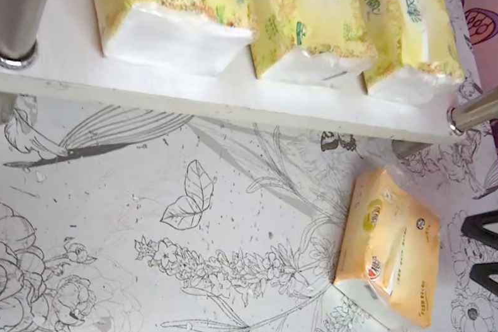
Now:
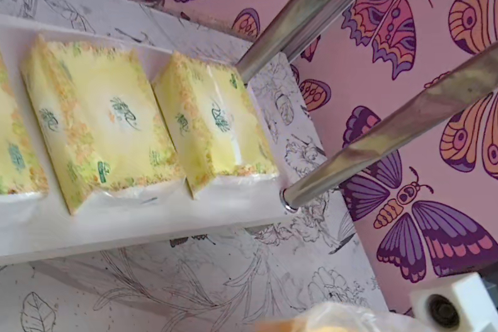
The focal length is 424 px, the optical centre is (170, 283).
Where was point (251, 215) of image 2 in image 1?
[417, 126]
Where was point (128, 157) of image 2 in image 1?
[325, 24]
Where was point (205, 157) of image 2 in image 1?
[395, 43]
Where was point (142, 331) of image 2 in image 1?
[287, 224]
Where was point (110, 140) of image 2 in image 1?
[311, 2]
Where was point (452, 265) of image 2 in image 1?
out of view
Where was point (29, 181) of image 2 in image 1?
[246, 18]
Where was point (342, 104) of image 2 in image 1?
out of view
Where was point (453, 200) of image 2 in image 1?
out of view
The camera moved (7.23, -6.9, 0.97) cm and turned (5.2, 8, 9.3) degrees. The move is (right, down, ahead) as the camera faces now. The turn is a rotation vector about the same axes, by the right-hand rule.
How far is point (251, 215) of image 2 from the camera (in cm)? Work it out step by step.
Match in image 1: (417, 126)
Lens distortion: small, but non-square pixels can throw off triangulation
Depth: about 44.2 cm
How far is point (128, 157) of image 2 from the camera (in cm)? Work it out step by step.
Match in image 1: (325, 24)
Lens distortion: small, but non-square pixels can throw off triangulation
Depth: about 32.4 cm
